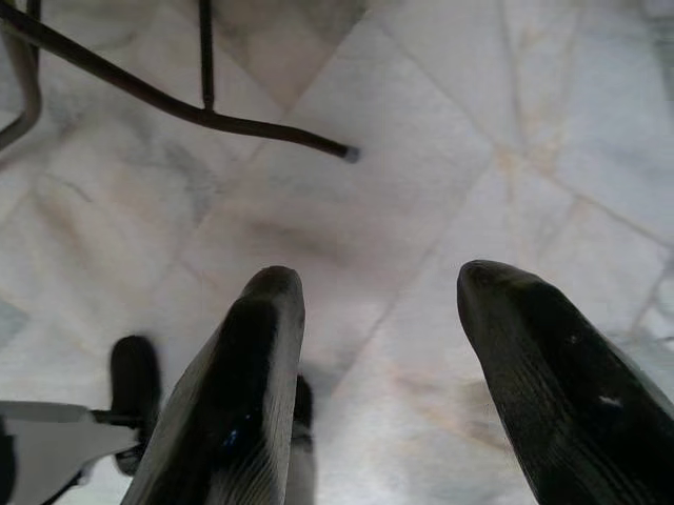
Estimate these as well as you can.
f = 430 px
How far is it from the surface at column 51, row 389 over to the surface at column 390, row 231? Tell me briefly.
The distance is about 22.3 inches.

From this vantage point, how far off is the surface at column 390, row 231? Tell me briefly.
Roughly 26.1 inches.

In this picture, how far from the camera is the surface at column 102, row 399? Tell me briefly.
25.0 inches from the camera.

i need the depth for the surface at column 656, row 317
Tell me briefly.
25.5 inches or so.

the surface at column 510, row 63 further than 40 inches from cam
No.

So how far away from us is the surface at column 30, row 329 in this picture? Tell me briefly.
Its depth is about 25.7 inches.

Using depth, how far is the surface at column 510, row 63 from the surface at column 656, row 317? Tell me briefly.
18.5 inches or so.

